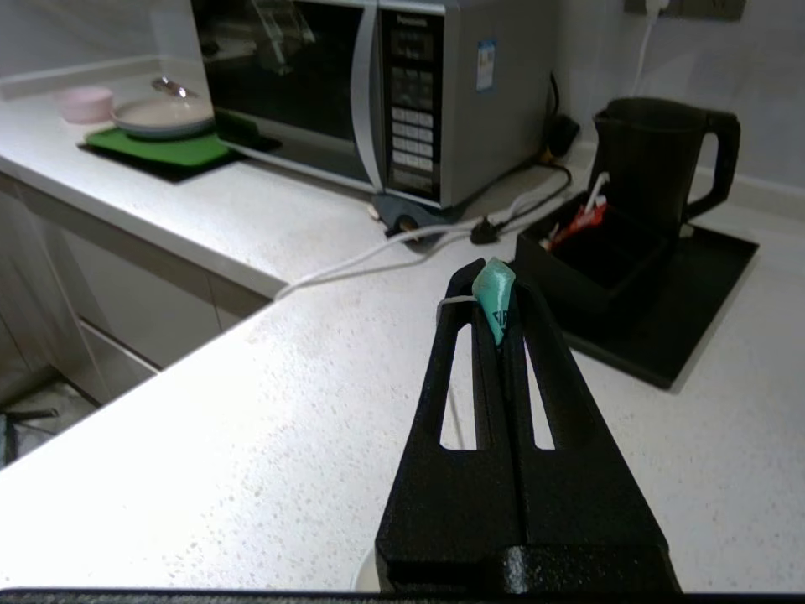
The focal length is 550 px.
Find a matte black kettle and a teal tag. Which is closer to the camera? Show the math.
Matte black kettle: pixel (654, 128), depth ≈ 62.8 cm
Teal tag: pixel (494, 282), depth ≈ 10.6 cm
Depths: 10.6 < 62.8
Answer: teal tag
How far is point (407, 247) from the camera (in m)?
0.75
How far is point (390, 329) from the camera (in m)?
0.60
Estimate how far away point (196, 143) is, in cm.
100.2
